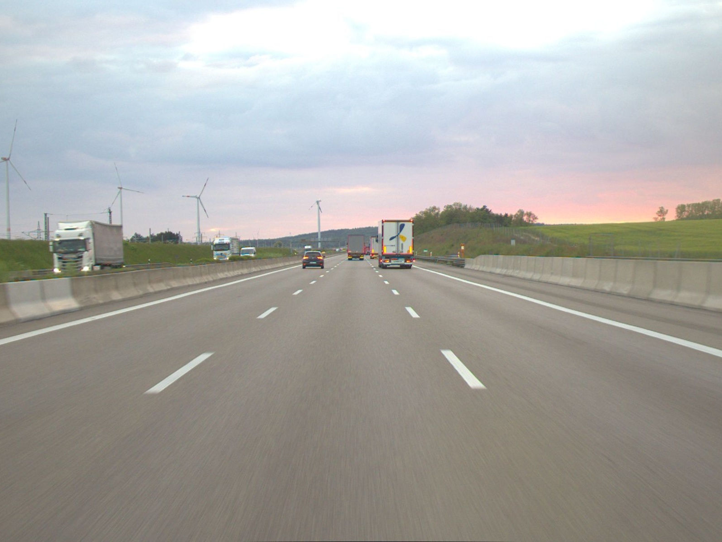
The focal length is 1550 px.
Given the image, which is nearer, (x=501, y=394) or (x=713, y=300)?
(x=501, y=394)

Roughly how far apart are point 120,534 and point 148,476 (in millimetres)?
2109

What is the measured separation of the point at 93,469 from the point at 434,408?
16.3ft

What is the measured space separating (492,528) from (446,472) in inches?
81.2

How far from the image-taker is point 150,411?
48.7 ft

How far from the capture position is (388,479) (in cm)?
1038

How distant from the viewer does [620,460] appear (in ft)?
37.1

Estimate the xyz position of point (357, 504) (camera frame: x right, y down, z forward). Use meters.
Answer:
(-0.02, 1.41, 9.44)

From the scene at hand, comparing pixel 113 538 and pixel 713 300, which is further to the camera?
pixel 713 300

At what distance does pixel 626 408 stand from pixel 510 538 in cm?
698

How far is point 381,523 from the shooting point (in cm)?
874

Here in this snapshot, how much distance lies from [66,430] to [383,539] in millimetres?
5671

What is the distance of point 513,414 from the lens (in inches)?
574

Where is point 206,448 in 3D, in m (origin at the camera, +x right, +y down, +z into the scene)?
(-1.20, 1.38, 12.07)

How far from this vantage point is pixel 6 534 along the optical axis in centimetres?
844

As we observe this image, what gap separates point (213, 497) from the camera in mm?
9606

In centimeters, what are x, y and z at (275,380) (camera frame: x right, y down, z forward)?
(-102, 129, 1840)

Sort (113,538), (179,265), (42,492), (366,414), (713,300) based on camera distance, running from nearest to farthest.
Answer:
(113,538)
(42,492)
(366,414)
(713,300)
(179,265)

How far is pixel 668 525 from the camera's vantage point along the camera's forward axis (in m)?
8.66

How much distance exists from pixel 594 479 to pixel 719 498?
1081mm

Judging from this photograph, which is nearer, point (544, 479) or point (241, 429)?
point (544, 479)

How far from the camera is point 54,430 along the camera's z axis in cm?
1334

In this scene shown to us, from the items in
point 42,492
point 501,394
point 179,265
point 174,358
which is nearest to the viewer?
point 42,492
